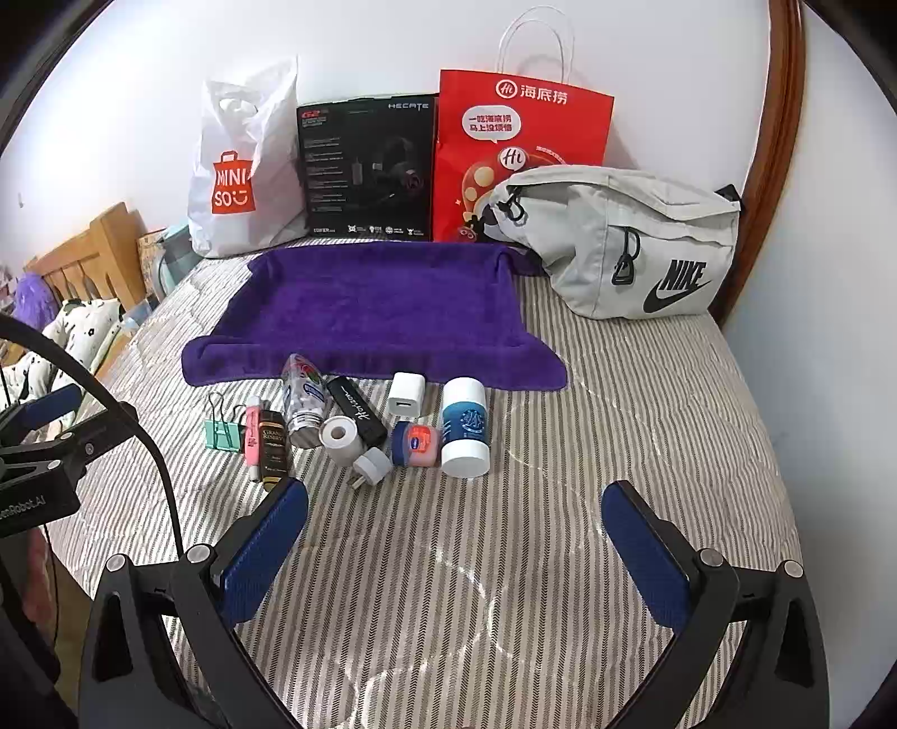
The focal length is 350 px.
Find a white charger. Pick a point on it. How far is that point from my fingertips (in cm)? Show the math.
Where the fingertips would meet: pixel (458, 476), depth ≈ 12.9 cm
White charger: pixel (406, 393), depth ≈ 28.3 cm
Forward = object depth - fingertip depth = 28.3 - 12.9 = 15.4 cm
Right of the fingertips ≈ -4.1 cm
Down from the fingertips ≈ -2.7 cm
Straight-line distance = √(forward² + right² + down²) = √(15.4² + (-4.1)² + (-2.7)²) = 16.2 cm
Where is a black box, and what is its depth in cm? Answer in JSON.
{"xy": [365, 153], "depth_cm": 40.5}
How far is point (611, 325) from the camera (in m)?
0.40
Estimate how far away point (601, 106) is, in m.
0.31
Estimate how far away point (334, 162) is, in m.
0.42
